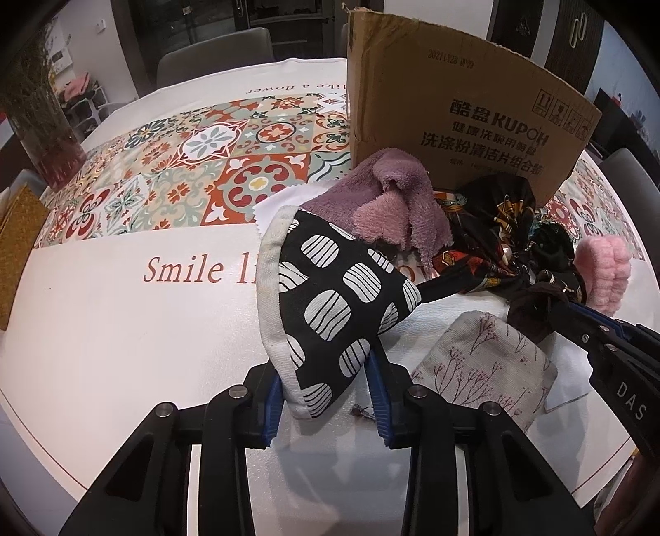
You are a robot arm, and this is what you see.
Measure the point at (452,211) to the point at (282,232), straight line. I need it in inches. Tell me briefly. roughly 5.2 inches
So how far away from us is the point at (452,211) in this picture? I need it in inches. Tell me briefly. The camera is 6.8 inches from the point at (452,211).
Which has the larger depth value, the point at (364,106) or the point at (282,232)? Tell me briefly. Probably the point at (364,106).
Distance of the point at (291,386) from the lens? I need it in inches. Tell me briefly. Estimated at 3.5 inches.
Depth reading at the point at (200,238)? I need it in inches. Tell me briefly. Roughly 7.8 inches.
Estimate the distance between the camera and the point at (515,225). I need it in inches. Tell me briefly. 6.5 inches from the camera.
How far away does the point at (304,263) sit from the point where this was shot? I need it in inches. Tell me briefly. It's 4.3 inches away.
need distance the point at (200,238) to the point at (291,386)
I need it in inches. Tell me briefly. Around 6.4 inches, point to point.
